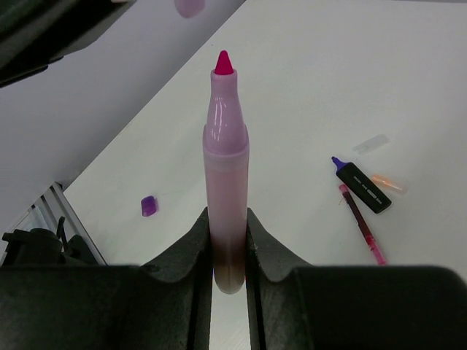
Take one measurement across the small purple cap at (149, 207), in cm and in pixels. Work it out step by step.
Physical span ≈ 3.5 cm
Opposite edges: (148, 196), (150, 215)
Apparent span = √((150 - 148)² + (215 - 196)²) = 19 px
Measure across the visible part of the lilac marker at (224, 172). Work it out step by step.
Physical span ≈ 1.4 cm
Opposite edges: (205, 172), (247, 172)
Apparent span = 247 - 205 = 42 px
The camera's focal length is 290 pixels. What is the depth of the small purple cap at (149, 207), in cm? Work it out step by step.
Depth = focal length × physical span / apparent span = 290 × 3.5 / 19 = 53.4 cm
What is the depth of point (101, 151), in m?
0.679
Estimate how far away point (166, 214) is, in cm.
49.3
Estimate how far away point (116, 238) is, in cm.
51.3
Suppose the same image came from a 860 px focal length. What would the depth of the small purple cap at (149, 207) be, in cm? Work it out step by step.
Depth = focal length × physical span / apparent span = 860 × 3.5 / 19 = 158.4 cm
